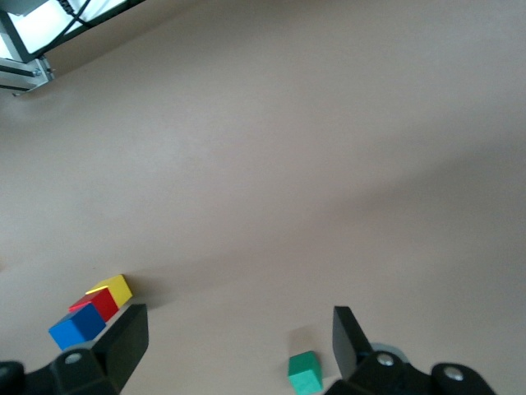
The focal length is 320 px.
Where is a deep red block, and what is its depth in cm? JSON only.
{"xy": [101, 299], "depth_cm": 54.4}
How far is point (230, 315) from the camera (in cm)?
61.4
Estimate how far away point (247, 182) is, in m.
0.55
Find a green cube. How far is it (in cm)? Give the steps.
Location: (304, 365)
Edge pixels: (289, 379), (321, 368)
Size in the image = sqrt((321 - 289)**2 + (379 - 368)**2) = 34 px
True size ~ 6.4 cm
Distance from the camera = focal length * true size / size in the image = 320 * 6.4 / 34 = 60.2 cm
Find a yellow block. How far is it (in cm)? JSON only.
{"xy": [119, 290], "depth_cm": 59.2}
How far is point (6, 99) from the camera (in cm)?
57.0
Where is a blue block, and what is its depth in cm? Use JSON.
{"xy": [83, 324], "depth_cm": 49.1}
